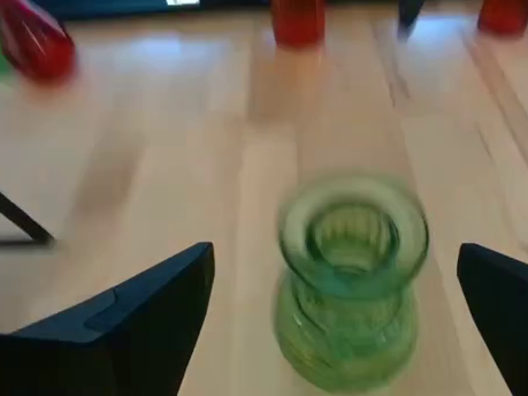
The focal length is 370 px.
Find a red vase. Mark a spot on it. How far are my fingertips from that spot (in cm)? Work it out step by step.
Where the fingertips would meet: at (334, 257), depth ≈ 11.0 cm
Red vase: at (37, 43), depth ≈ 37.6 cm
Forward = object depth − fingertip depth = 37.6 − 11.0 = 26.6 cm
Right of the fingertips ≈ -27.8 cm
Down from the fingertips ≈ -17.1 cm
Distance = √(forward² + right² + down²) = √(26.6² + (-27.8)² + (-17.1)²) = 42.1 cm
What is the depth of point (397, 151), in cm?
31.8
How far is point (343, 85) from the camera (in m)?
0.373
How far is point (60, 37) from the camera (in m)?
0.391
